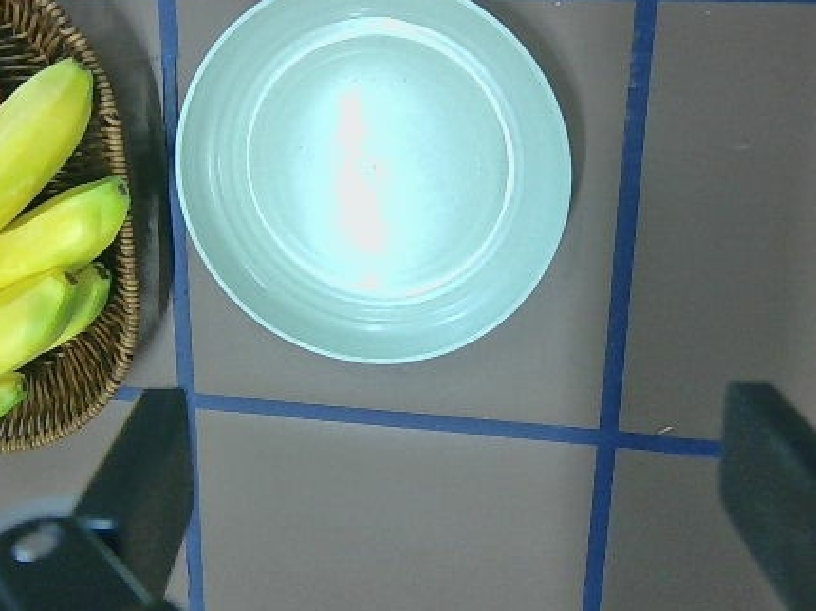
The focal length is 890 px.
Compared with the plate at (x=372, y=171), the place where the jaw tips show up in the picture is lower.
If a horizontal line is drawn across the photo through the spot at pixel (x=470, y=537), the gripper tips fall above it.
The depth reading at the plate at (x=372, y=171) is 45 centimeters.
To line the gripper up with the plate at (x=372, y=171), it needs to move 3 centimeters left.
